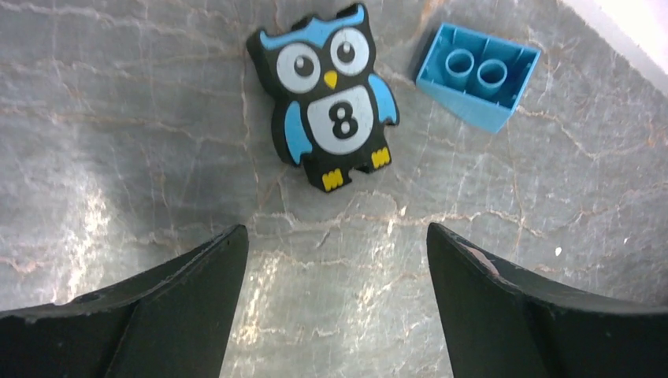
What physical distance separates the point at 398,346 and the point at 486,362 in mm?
132

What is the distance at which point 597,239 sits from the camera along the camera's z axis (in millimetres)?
284

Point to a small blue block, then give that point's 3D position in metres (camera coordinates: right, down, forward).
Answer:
[478,75], at (0.066, -0.054, 0.160)

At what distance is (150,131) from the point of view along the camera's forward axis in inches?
5.06

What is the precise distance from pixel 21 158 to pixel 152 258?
0.181 ft

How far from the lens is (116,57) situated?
11.9 centimetres

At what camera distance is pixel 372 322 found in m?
0.20

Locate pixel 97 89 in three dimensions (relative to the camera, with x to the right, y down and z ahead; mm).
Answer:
(-85, -36, 119)

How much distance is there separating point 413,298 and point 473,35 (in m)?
0.15

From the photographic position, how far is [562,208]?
252mm

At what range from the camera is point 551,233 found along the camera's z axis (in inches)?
9.97

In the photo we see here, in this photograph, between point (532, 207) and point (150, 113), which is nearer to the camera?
point (150, 113)

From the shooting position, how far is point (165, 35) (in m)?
0.12

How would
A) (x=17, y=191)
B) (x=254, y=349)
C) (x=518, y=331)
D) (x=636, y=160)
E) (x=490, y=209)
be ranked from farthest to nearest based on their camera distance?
(x=636, y=160) > (x=490, y=209) > (x=254, y=349) > (x=17, y=191) > (x=518, y=331)

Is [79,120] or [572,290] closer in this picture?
[572,290]

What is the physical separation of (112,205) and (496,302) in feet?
0.44

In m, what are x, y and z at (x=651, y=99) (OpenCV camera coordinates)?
(0.252, -0.073, 0.273)

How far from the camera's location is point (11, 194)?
0.12m
